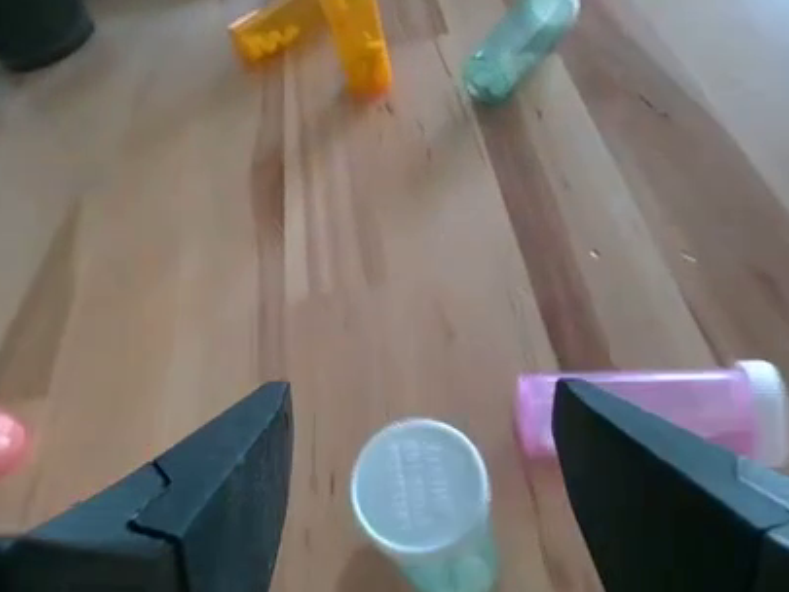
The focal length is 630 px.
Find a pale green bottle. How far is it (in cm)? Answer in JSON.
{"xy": [540, 16], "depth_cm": 28.2}
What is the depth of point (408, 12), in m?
0.342
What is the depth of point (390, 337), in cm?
21.5
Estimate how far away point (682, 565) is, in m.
0.071
